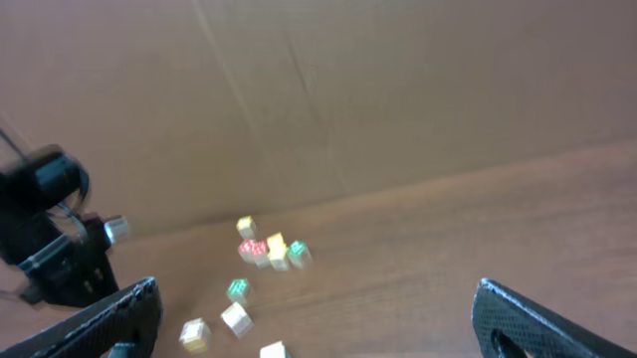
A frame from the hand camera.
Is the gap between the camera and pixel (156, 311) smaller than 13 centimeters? Yes.
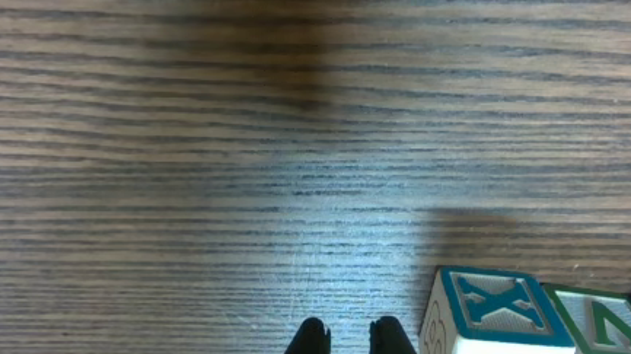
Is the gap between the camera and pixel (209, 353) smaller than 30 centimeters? Yes.
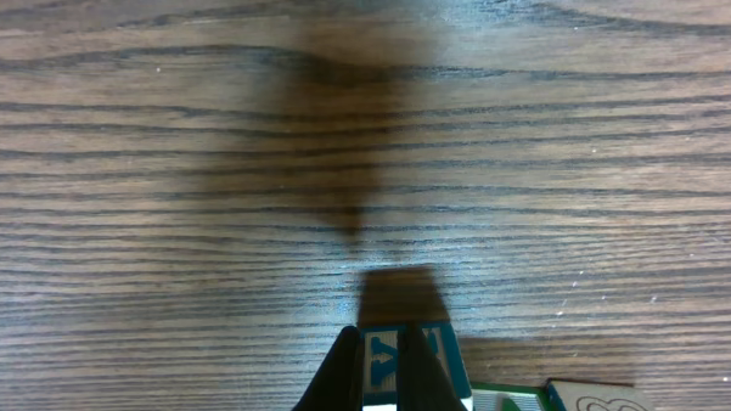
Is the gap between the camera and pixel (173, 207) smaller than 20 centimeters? Yes.
